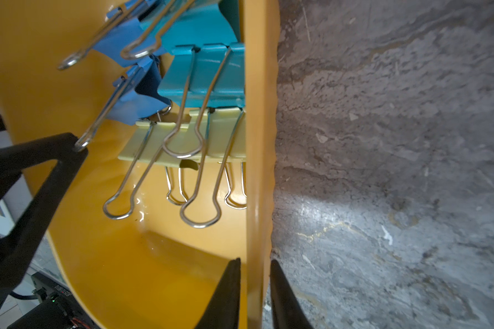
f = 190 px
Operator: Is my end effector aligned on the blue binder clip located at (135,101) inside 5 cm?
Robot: No
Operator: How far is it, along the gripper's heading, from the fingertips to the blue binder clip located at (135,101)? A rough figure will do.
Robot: 8 cm
